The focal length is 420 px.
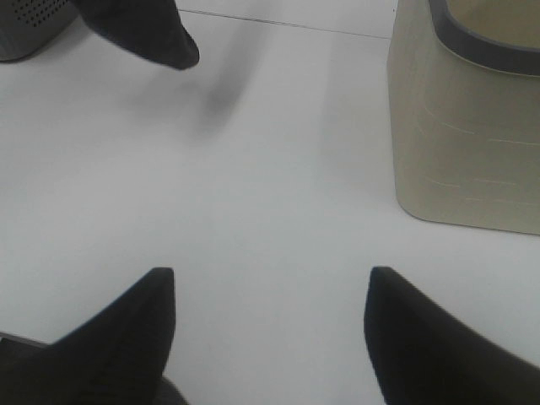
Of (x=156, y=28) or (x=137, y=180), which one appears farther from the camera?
(x=137, y=180)

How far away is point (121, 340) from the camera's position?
8.0 centimetres

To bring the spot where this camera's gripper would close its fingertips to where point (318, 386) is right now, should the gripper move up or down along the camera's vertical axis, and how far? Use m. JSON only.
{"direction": "down", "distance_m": 0.123}

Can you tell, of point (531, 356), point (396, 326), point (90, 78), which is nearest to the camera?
point (396, 326)

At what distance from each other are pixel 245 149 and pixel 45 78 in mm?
303

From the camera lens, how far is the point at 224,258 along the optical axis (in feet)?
1.31

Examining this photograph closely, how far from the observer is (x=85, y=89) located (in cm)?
56.0

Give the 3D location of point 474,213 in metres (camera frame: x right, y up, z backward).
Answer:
(0.198, -0.024, -0.412)

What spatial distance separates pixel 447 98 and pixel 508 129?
52 mm

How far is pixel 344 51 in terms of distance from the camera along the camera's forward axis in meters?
0.63

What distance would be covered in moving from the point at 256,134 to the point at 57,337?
0.29 m

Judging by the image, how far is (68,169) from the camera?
47.0cm

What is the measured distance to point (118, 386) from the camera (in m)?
0.08

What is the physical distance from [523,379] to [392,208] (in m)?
0.39

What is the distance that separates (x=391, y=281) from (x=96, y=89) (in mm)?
546

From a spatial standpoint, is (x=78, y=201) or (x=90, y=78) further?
(x=90, y=78)

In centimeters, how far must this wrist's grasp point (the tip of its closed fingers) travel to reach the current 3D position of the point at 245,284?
27.1

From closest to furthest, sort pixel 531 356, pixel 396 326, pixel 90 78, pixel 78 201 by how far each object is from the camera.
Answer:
pixel 396 326 → pixel 531 356 → pixel 78 201 → pixel 90 78

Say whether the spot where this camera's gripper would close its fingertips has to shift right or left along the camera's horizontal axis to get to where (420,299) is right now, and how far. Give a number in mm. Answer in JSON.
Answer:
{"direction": "right", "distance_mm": 35}

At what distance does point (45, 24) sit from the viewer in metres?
0.61

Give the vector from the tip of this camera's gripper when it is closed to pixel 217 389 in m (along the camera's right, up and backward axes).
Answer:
(-0.041, -0.124, -0.207)

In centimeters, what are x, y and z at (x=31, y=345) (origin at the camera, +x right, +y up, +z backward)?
(-19.6, -13.0, -35.0)

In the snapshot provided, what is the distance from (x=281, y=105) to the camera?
1.799 feet

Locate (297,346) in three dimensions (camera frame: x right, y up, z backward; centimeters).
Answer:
(2.2, -13.1, -34.9)

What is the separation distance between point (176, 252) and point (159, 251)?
0.02m

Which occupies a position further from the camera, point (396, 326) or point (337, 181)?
point (337, 181)

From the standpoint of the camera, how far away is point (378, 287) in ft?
0.36
